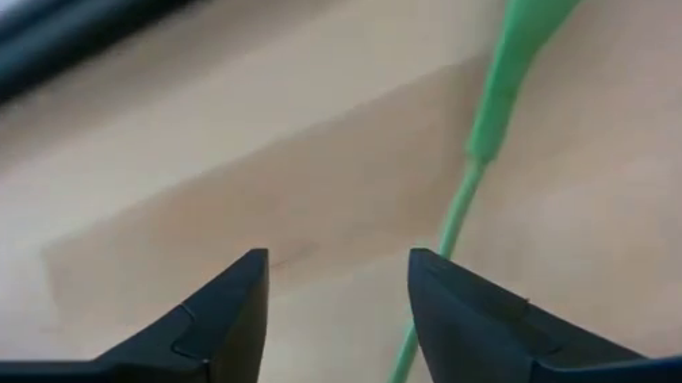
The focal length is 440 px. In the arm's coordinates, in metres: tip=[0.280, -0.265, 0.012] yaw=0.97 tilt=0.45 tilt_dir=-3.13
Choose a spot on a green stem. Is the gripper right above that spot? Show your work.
Green stem: at (459, 209)
Going straight down, the gripper lands at: (366, 256)
Offset right in the image ≈ 0.027 m
Offset up in the image ≈ 0.015 m
Image right, in the arm's axes = (cos(yaw), sin(yaw)) = (cos(0.97), sin(0.97)) = (0.565, 0.825)
Image up, in the arm's axes = (-sin(yaw), cos(yaw)) = (-0.825, 0.565)
Move = offset right * image right + offset up * image up = 0.027 * (0.565, 0.825) + 0.015 * (-0.825, 0.565) = (0.003, 0.031) m
New position = tip + move = (0.280, -0.265) + (0.003, 0.031) = (0.283, -0.234) m
Length of the move = sqrt(0.003^2 + 0.031^2) = 0.031 m
Lined up (within 0.02 m)? 0.031 >= 0.02, so no
